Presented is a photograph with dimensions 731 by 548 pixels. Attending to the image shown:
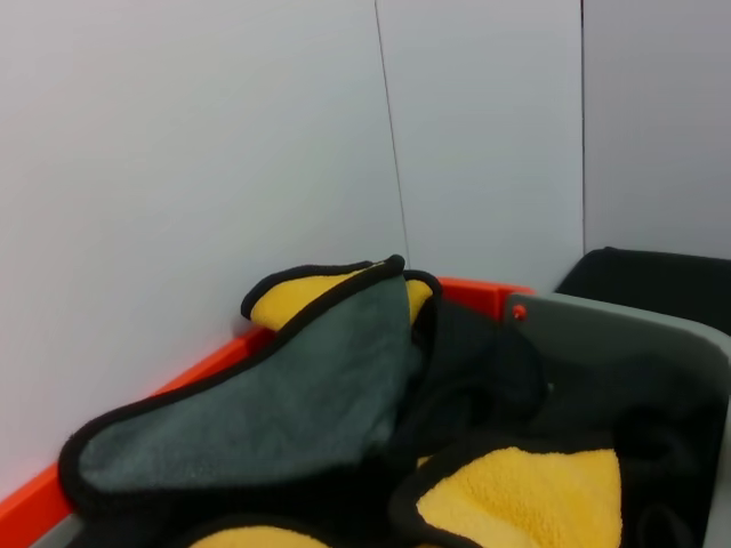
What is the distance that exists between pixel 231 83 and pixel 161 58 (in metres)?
0.05

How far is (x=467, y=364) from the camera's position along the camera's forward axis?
361 mm

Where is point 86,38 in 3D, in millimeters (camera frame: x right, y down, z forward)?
(-123, -108, 317)

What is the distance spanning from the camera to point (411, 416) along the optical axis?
34.4cm

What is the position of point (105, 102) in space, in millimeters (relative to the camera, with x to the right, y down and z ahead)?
(-119, -83, 332)

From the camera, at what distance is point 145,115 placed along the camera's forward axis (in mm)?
350

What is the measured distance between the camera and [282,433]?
35.1 cm

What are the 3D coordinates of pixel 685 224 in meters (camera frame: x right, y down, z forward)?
(0.379, -0.061, 0.812)

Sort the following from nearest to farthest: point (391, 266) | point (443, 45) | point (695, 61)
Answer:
1. point (391, 266)
2. point (443, 45)
3. point (695, 61)

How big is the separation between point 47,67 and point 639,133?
2.165 ft

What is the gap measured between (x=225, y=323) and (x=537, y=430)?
194mm

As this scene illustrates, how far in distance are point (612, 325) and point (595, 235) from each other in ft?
1.67

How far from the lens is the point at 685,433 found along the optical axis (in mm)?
315

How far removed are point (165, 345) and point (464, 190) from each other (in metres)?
0.34

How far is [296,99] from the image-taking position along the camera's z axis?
432 millimetres

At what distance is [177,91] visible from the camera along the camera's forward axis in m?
0.36

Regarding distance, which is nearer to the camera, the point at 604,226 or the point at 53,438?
the point at 53,438

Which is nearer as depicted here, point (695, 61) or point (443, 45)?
point (443, 45)

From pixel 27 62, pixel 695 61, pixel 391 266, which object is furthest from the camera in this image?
pixel 695 61

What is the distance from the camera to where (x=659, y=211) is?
817 mm

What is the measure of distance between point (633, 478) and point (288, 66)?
29.3cm

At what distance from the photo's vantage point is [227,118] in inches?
15.42

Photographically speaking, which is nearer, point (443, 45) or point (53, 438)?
point (53, 438)
